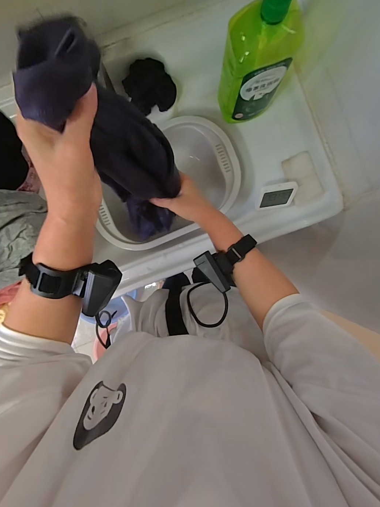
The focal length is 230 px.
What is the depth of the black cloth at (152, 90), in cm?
48.6
